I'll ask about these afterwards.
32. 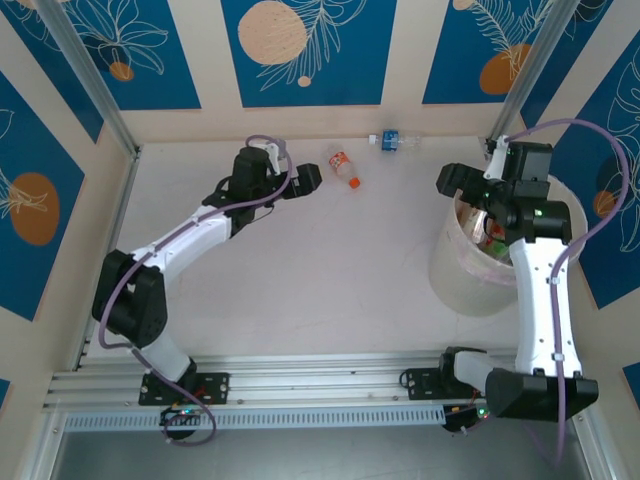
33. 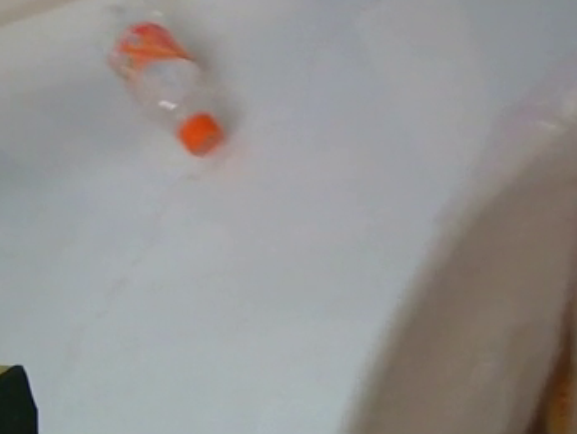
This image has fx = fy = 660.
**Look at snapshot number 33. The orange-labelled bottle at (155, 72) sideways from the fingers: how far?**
left: 13.7 cm

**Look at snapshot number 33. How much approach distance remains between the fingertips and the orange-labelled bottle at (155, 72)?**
41.0 cm

